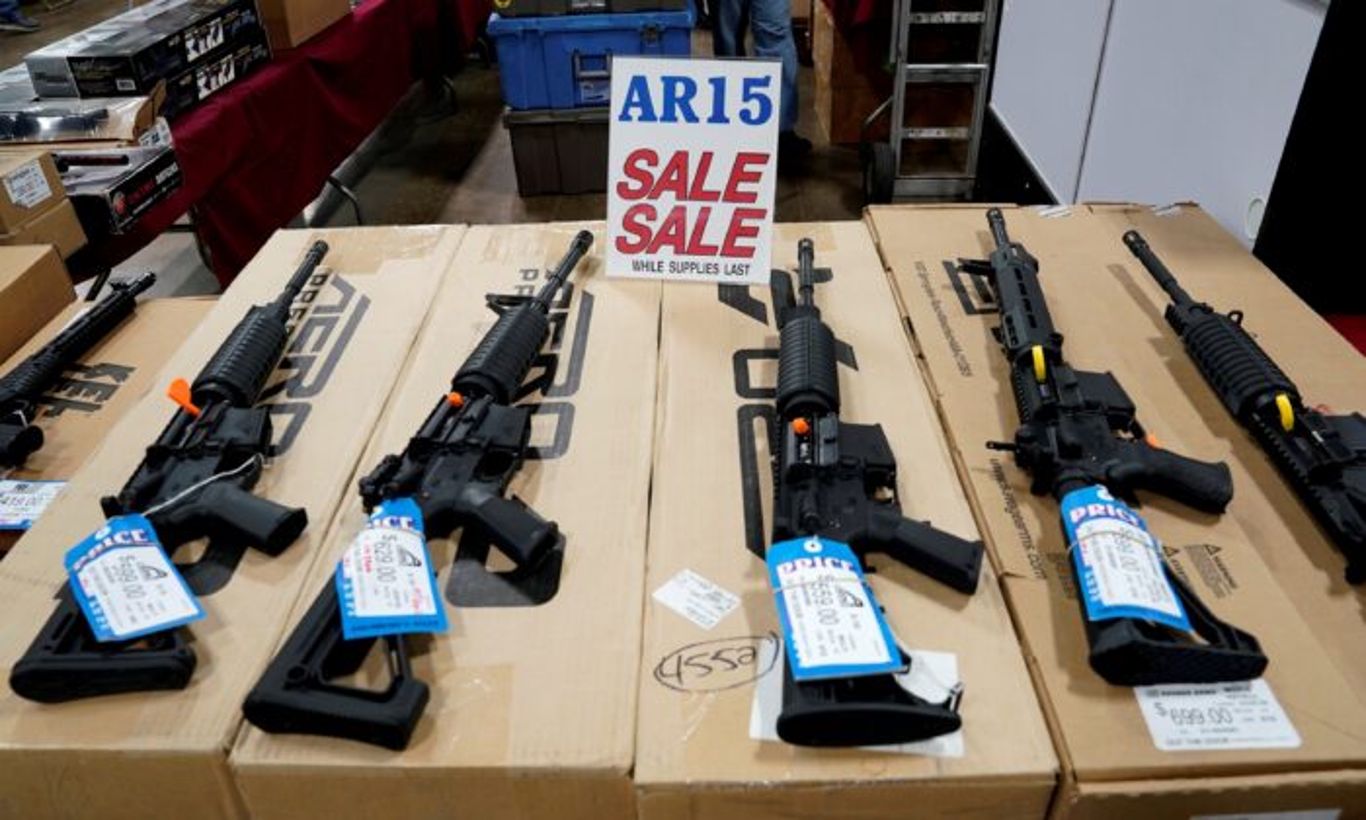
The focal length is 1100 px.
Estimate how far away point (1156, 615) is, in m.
0.945
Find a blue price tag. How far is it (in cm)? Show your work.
Position in the image: (830, 612)
Endpoints: (787, 541), (867, 674)
Size in the image = √((867 − 787)² + (674 − 541)²) = 155 px
Physical size ≈ 13.5 cm
Depth = focal length × physical size ÷ size in the image = 1100 × 13.5 ÷ 155 = 95.8 cm
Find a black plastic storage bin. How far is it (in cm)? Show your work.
Position in the image: (559, 149)
Endpoints: (512, 139), (605, 157)
Size in the image = √((605 − 512)² + (157 − 139)²) = 95 px
Physical size ≈ 26.0 cm
Depth = focal length × physical size ÷ size in the image = 1100 × 26.0 ÷ 95 = 301.1 cm
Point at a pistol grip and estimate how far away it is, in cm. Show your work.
Position in the image: (1175, 477)
Endpoints: (1121, 463), (1232, 492)
Size in the image = √((1232 − 1121)² + (492 − 463)²) = 115 px
Physical size ≈ 11.6 cm
Depth = focal length × physical size ÷ size in the image = 1100 × 11.6 ÷ 115 = 111.0 cm
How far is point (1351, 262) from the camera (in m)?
1.502
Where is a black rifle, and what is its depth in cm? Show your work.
Position in the image: (445, 500)
Endpoints: (313, 731), (590, 235)
Size in the image = √((590 − 313)² + (731 − 235)²) = 568 px
Physical size ≈ 58.1 cm
Depth = focal length × physical size ÷ size in the image = 1100 × 58.1 ÷ 568 = 112.5 cm
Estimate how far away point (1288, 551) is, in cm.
107.7
